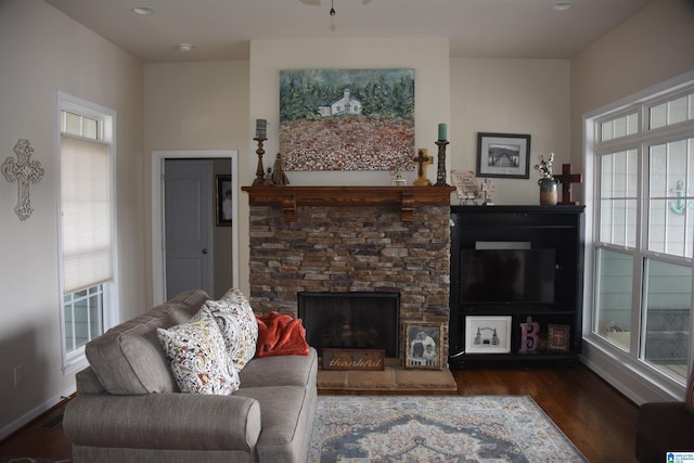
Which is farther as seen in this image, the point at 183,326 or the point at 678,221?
the point at 678,221

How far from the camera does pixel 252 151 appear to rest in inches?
179

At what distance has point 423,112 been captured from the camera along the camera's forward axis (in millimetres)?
4516

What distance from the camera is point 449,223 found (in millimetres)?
4473

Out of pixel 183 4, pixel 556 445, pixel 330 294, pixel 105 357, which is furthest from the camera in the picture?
pixel 330 294

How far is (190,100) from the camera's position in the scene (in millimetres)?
5168

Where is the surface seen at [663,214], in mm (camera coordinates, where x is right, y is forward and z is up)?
(2192, 3658, 120)

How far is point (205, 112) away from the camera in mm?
5164

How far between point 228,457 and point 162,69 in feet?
13.6

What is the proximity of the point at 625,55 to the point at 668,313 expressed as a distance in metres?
1.93

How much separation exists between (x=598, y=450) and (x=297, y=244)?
8.72ft

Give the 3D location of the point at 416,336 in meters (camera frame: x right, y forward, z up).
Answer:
(0.60, 4.51, -0.90)

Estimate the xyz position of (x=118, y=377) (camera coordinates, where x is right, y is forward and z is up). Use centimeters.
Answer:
(-96, 222, -62)

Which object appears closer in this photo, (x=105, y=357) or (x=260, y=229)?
(x=105, y=357)

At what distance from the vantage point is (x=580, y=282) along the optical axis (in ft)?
15.1

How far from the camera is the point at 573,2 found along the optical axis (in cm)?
362

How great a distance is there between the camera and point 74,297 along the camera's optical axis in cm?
416

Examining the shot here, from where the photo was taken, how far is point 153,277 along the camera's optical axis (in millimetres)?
5258

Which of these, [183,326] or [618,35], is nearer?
[183,326]

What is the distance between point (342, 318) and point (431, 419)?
142 centimetres

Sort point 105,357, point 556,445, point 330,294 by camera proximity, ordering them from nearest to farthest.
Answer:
1. point 105,357
2. point 556,445
3. point 330,294

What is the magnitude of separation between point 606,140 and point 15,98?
445 cm

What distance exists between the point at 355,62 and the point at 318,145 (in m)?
0.78
